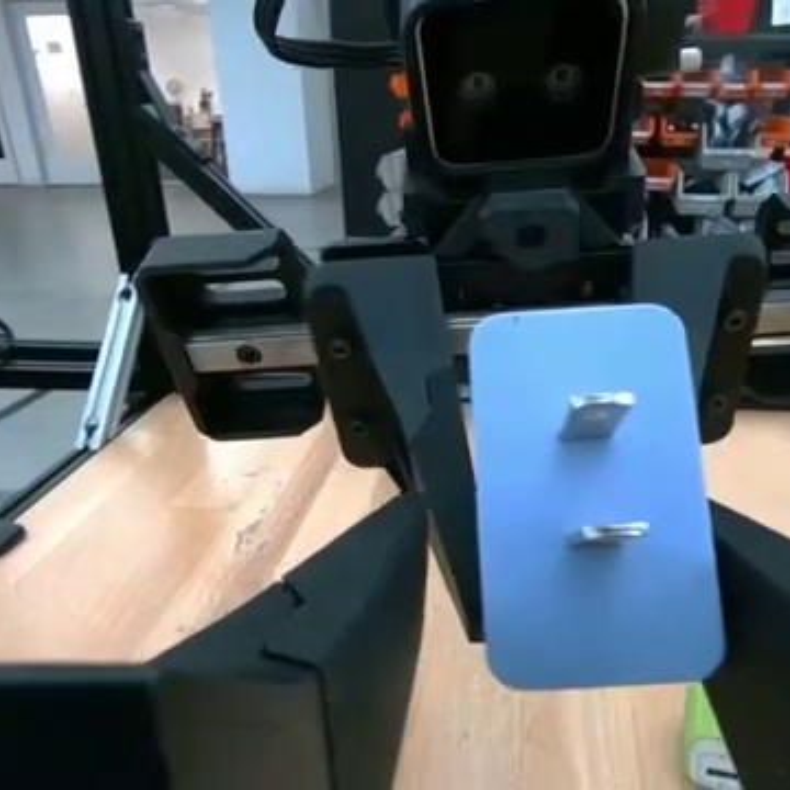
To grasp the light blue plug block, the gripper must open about 27 mm.
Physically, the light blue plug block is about 45 mm in length.
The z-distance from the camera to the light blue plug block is 83 mm.
